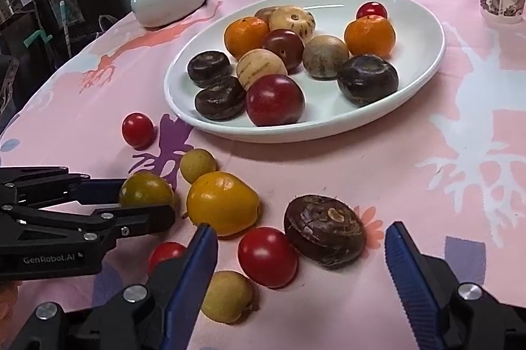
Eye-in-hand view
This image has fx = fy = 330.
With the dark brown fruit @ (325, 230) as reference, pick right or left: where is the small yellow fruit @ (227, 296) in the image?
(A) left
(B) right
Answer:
(A)
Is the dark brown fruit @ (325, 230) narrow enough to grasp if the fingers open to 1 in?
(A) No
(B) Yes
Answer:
(A)
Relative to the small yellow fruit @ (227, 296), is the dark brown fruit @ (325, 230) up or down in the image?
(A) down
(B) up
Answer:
(B)
